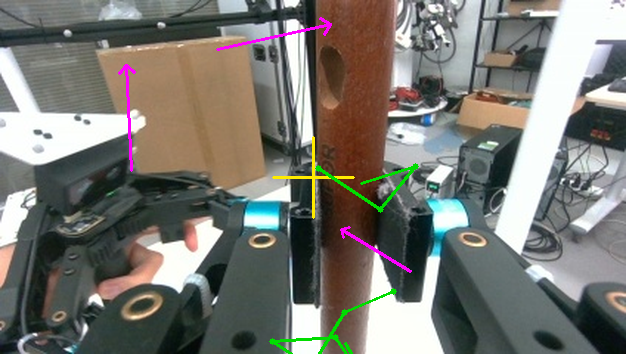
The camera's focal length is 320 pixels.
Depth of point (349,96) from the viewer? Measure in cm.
7.7 centimetres
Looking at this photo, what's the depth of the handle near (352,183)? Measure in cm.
8.6 centimetres
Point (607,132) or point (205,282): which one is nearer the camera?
point (205,282)
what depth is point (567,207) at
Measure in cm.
159.8 centimetres
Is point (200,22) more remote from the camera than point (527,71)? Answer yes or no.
no
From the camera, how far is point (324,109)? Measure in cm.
8.1 centimetres
